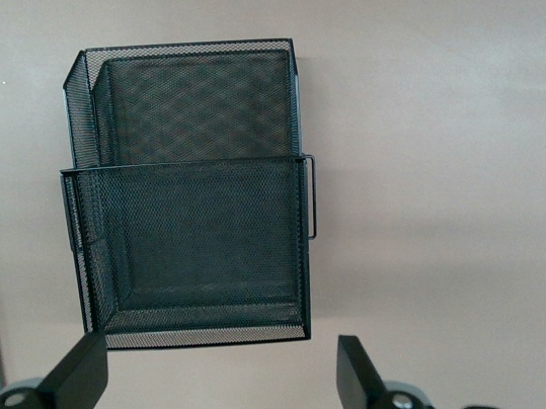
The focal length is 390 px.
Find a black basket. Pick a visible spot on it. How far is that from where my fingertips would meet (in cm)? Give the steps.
Where the fingertips would meet: at (225, 344), depth ≈ 16.4 cm
Black basket: at (186, 184), depth ≈ 54.1 cm
Forward = object depth − fingertip depth = 54.1 − 16.4 = 37.7 cm
Right of the fingertips ≈ -7.9 cm
Down from the fingertips ≈ -8.4 cm
Straight-line distance = √(forward² + right² + down²) = √(37.7² + (-7.9)² + (-8.4)²) = 39.4 cm
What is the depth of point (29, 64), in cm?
52.0
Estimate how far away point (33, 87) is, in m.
0.525
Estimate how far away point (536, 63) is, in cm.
52.1
